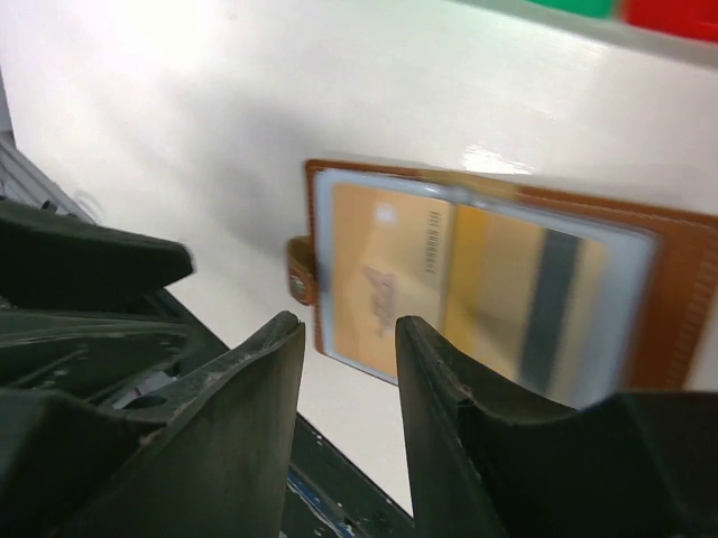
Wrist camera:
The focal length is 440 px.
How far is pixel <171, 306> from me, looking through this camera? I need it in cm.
35 centimetres.

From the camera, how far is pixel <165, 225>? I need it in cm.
32 centimetres.

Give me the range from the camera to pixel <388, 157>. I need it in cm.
18 centimetres.

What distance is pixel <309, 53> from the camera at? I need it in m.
0.19 metres.

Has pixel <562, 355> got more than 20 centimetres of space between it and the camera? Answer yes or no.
No.

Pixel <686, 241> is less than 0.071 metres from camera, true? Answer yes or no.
No.

